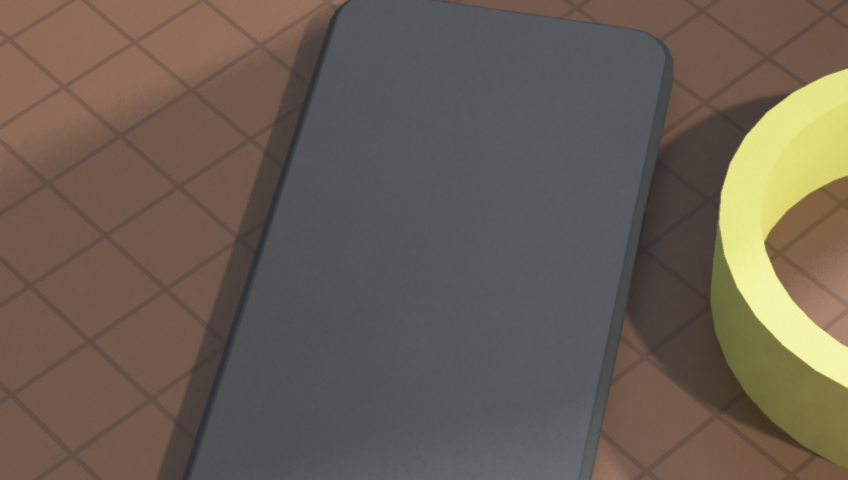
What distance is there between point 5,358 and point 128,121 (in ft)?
0.22

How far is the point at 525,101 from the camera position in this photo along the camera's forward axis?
571 millimetres

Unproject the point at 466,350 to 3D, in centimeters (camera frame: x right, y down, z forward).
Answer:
(0.8, 2.1, 52.8)

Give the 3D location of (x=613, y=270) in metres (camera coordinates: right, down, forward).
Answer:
(0.038, 0.006, 0.541)

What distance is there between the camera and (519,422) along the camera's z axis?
1.697 feet

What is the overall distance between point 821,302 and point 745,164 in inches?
1.30

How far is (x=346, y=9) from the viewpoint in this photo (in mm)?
588

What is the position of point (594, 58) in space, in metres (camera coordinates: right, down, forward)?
(0.036, -0.039, 0.578)

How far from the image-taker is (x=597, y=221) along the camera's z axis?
54.9cm

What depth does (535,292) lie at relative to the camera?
21.16 inches

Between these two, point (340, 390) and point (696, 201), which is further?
point (696, 201)

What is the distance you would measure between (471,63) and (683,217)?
0.187 feet

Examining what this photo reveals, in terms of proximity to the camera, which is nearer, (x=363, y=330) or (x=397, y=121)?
(x=363, y=330)

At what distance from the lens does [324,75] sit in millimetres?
576

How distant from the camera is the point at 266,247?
545 mm

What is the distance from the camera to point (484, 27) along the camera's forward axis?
23.01 inches

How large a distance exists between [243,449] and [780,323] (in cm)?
10.4

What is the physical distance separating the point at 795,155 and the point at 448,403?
0.09 m

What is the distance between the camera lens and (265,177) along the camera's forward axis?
0.57m

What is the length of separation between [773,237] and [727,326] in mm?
34
